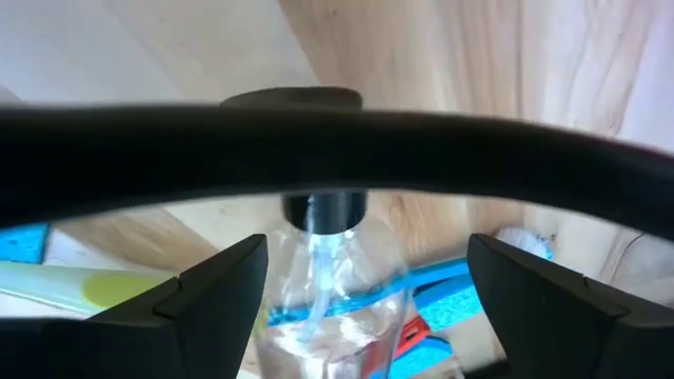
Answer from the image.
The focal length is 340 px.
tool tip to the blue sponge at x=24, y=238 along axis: 19 mm.
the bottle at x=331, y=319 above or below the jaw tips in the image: Below.
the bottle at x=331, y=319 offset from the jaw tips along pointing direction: 78 mm.
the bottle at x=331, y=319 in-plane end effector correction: 15 mm to the left / 93 mm down.
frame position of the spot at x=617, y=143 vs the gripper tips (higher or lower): Higher.
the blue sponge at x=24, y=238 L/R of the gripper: Left.
